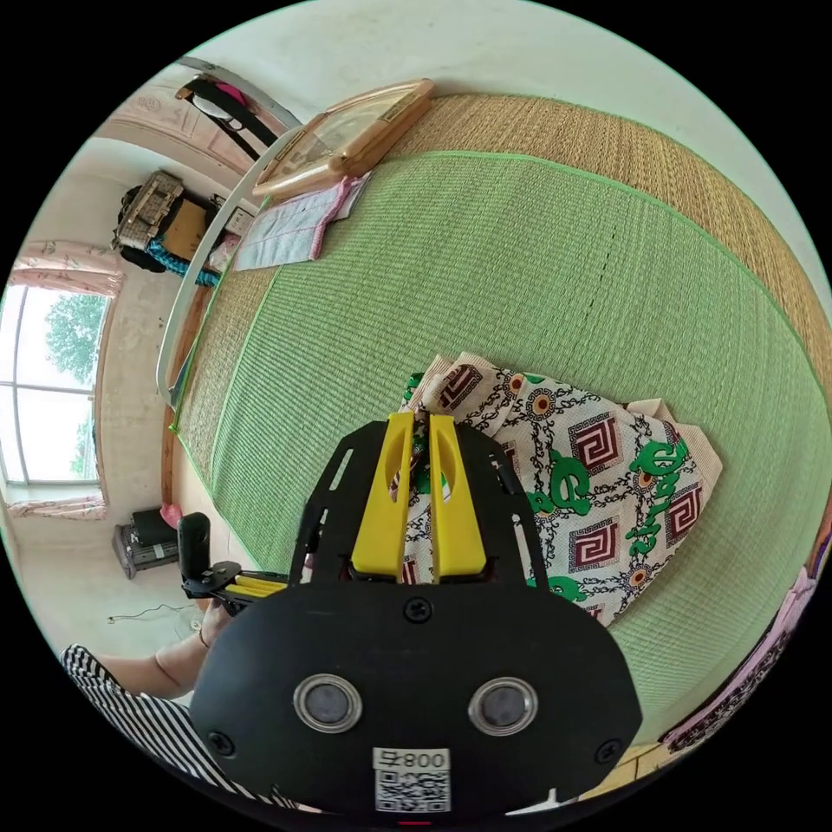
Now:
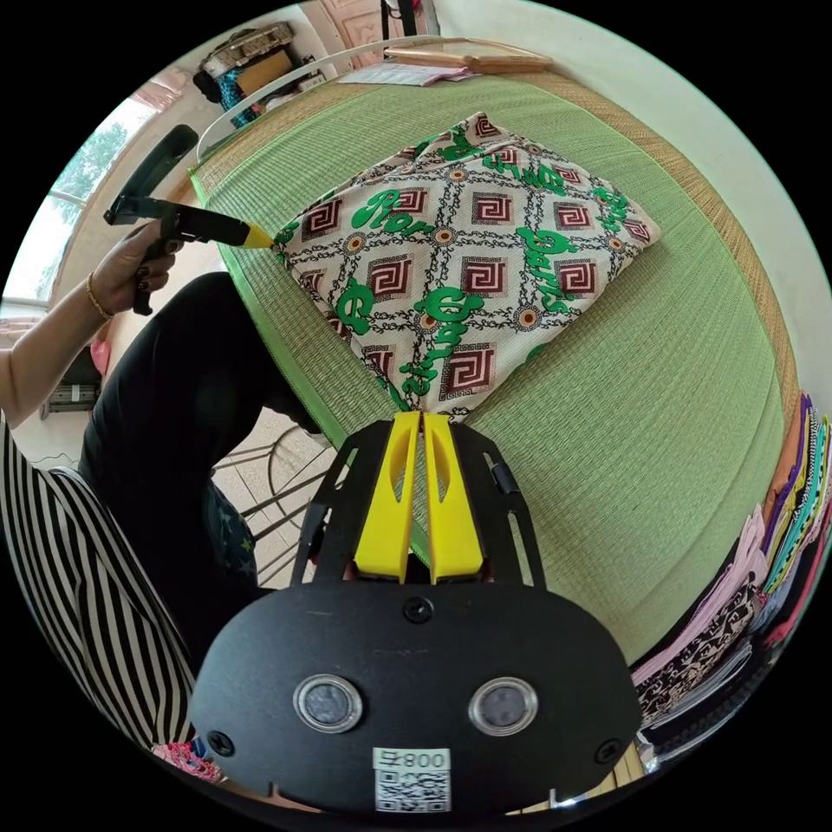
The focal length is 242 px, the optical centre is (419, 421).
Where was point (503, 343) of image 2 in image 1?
hidden
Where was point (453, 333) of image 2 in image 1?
hidden
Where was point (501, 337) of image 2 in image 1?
hidden
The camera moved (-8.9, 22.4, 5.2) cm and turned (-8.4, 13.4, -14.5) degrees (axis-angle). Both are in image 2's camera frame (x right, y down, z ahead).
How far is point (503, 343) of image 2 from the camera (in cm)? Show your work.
Match in image 1: hidden, so can't triangulate
Depth ≈ 18.9 cm
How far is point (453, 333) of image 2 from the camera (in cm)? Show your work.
Match in image 1: hidden, so can't triangulate
Depth ≈ 19.2 cm
